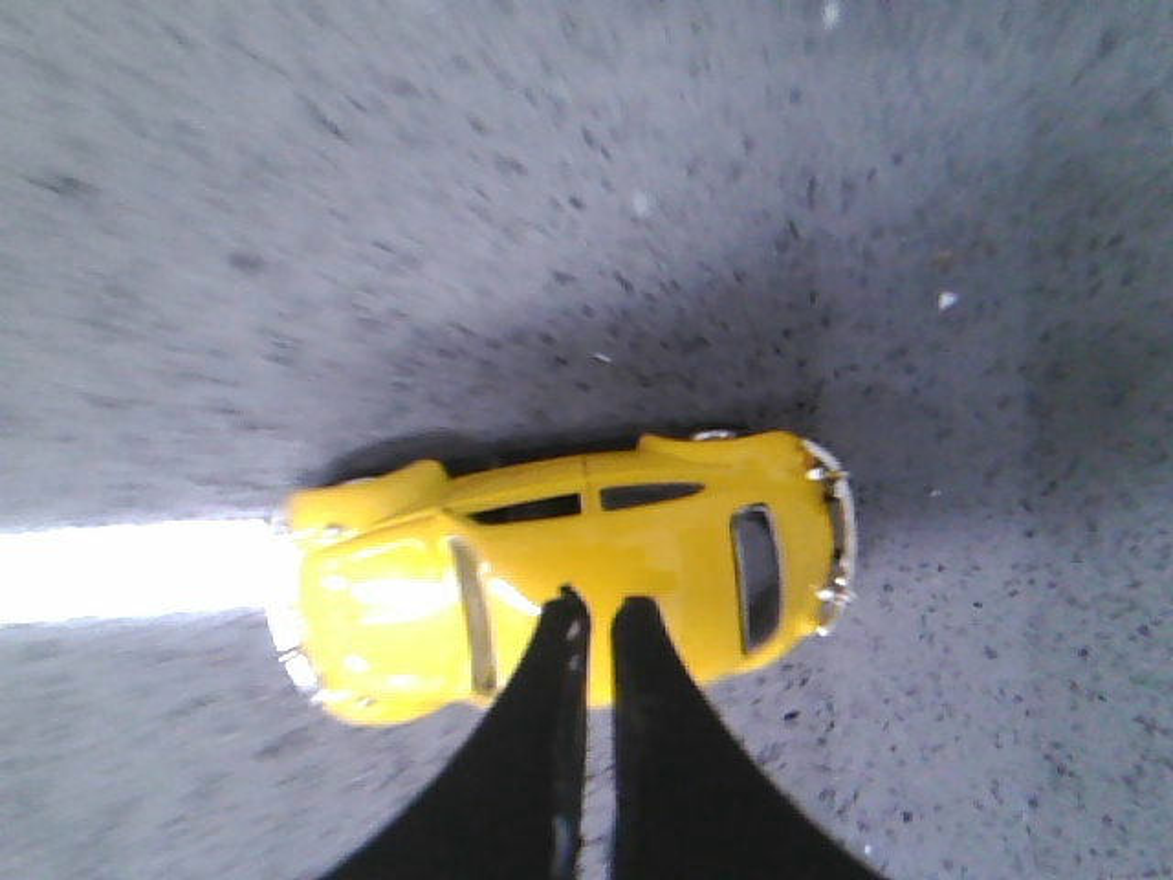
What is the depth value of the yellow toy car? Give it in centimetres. Close to 15.5 cm.
